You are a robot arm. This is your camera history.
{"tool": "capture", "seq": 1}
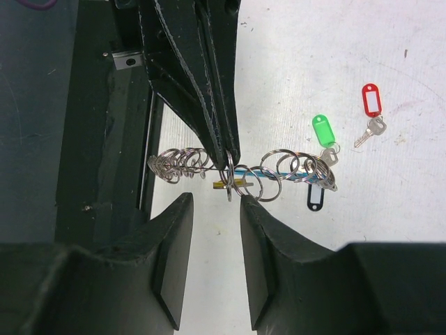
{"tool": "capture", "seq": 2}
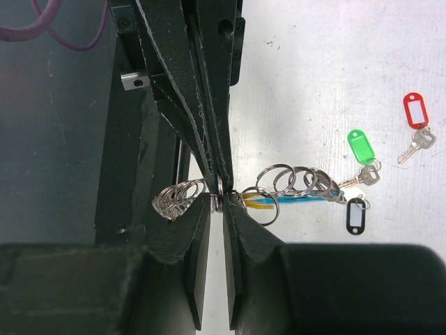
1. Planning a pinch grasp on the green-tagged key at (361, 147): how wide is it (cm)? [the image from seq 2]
2.3
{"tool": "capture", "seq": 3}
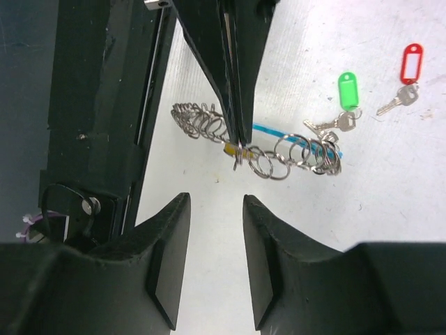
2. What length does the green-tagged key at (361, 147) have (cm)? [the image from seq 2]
5.1
